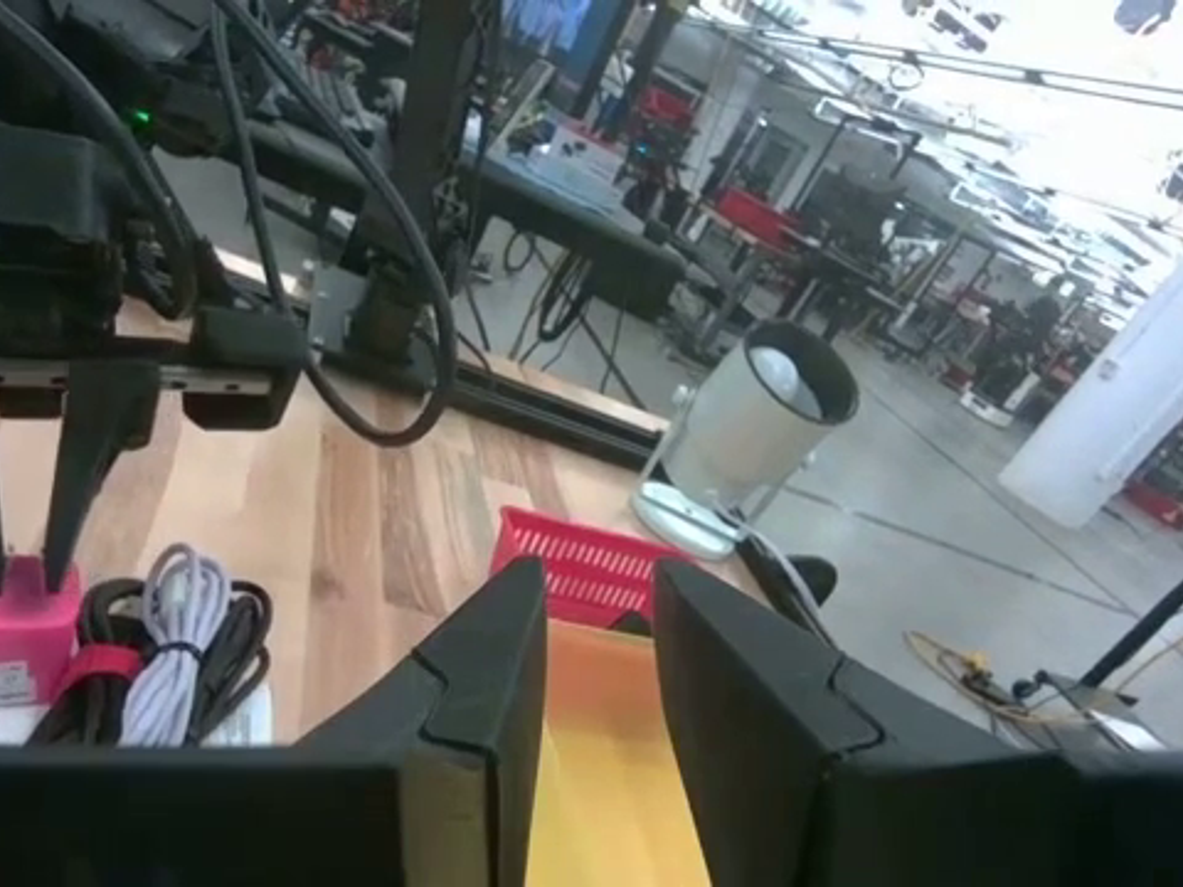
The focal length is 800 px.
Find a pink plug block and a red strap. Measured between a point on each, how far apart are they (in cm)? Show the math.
Pink plug block: at (16, 627), depth ≈ 25.4 cm
Red strap: at (104, 656), depth ≈ 27.1 cm
Offset in the image plane ≈ 2.4 cm
Depth offset = 27.1 - 25.4 = 1.7 cm
Total distance = √(offset in the image plane² + depth offset²) = √(2.4² + 1.7²) = 2.9 cm
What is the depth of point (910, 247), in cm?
466.6
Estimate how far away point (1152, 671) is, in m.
3.136
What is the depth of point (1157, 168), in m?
4.156
